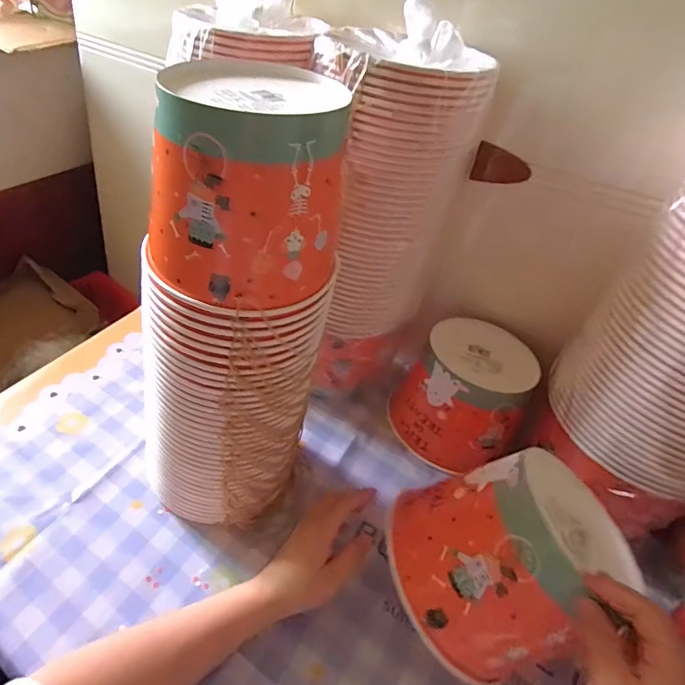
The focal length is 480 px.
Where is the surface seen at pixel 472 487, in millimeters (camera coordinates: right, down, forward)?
(104, 120, 448)

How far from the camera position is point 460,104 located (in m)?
0.42

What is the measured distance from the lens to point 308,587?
17.70 inches

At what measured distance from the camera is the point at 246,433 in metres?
0.42

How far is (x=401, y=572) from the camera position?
0.45 metres

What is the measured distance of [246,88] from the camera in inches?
12.64

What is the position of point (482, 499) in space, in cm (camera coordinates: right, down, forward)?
(10.8, 12.5, 43.6)

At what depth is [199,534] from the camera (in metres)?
0.51

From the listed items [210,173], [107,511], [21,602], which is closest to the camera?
[210,173]

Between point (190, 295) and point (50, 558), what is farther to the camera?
point (50, 558)

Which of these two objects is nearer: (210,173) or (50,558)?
(210,173)

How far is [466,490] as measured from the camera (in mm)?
452

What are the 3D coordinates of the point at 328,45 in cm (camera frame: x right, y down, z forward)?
(-1.5, -27.9, 42.3)

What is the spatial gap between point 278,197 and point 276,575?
0.33 meters

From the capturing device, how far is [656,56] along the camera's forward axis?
584mm

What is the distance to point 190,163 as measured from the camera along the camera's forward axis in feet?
0.90

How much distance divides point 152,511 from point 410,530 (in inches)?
10.47

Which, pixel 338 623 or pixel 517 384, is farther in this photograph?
pixel 517 384

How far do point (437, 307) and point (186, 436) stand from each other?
16.96 inches

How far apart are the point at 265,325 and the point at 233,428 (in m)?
0.12

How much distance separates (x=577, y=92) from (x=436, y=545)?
0.56 metres

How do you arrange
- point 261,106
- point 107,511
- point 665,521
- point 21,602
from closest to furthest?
point 261,106
point 21,602
point 107,511
point 665,521

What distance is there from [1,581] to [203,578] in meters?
0.18
